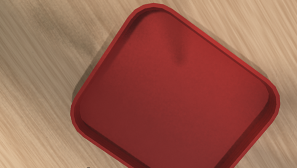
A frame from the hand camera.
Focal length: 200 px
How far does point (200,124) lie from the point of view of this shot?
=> Around 201 mm
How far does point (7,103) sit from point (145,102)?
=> Around 144 mm
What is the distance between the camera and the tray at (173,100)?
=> Around 200 mm
